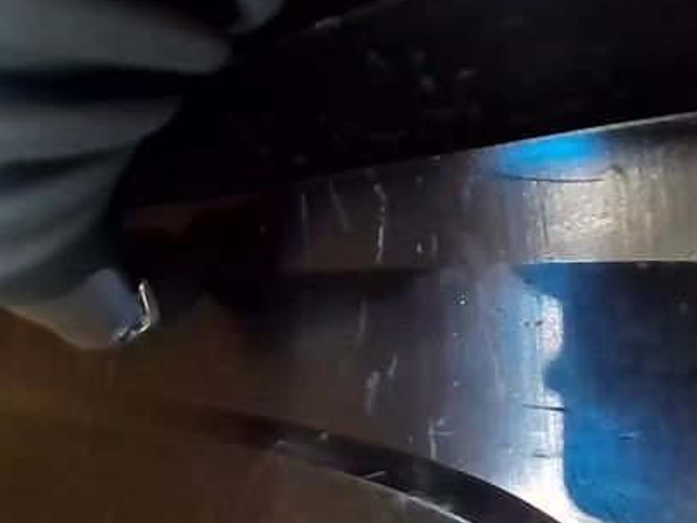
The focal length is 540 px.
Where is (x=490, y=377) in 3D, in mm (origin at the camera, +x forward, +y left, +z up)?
(83, -21, -18)

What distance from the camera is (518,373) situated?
8.1 cm

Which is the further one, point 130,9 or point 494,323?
point 494,323

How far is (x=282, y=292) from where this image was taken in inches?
3.98

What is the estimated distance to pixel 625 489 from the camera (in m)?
0.073

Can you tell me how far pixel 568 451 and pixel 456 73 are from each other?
5.5 centimetres

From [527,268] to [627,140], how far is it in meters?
0.022

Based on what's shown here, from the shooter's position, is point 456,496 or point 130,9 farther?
point 456,496

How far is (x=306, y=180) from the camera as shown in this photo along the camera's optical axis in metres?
0.102

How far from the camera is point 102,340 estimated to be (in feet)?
0.304

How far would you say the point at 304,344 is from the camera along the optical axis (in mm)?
97

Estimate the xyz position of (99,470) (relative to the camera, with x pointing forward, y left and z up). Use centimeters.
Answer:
(11.1, 5.4, -4.5)

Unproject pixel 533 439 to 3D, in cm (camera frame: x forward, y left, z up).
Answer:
(7.9, -2.6, -2.5)

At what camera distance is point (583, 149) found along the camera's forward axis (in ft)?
0.276

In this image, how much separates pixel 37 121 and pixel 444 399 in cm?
6.7

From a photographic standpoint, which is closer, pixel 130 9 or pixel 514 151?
pixel 130 9

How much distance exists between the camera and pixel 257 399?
9.9 cm

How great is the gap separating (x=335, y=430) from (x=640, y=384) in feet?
0.150

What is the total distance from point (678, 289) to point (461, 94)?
0.039 metres

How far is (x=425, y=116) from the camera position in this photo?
87mm

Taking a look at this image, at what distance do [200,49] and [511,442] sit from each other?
0.222 feet
